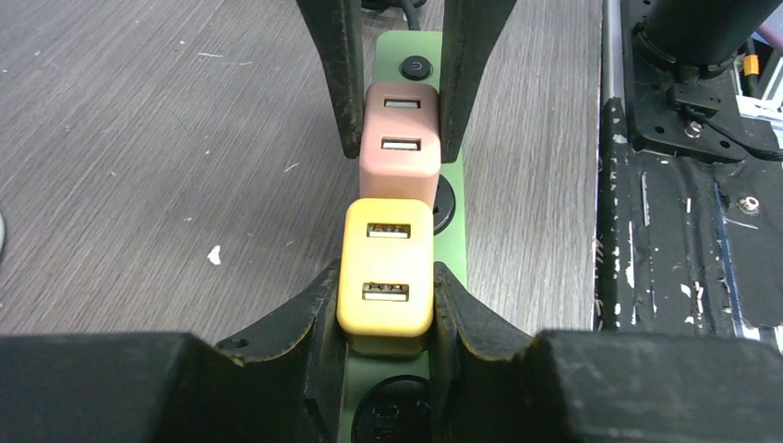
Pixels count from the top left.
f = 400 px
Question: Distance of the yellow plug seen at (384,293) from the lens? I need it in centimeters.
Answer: It's 10.6 cm away.

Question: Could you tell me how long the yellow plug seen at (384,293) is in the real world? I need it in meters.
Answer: 0.044 m, roughly.

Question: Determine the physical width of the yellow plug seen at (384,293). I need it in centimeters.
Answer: I'd estimate 2.5 cm.

